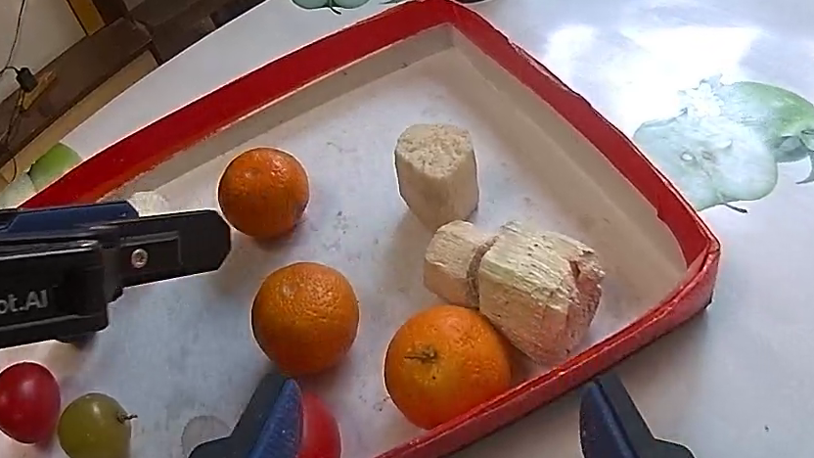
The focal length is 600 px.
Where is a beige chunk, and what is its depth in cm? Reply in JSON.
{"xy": [434, 156], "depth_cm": 20.2}
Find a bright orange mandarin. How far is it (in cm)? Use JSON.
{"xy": [304, 306], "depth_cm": 17.6}
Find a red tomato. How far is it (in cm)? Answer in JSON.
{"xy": [22, 398], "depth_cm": 18.3}
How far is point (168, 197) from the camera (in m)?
0.278
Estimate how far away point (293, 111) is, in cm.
29.3
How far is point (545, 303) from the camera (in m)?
0.157
